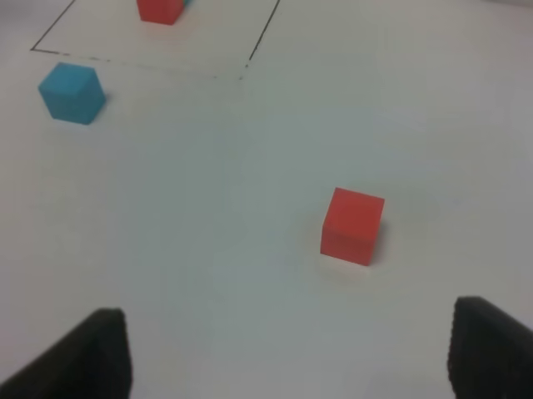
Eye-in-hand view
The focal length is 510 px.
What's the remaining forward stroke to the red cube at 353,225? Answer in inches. 9.3 inches
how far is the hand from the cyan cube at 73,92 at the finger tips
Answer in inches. 16.1 inches
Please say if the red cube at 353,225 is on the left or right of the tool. right
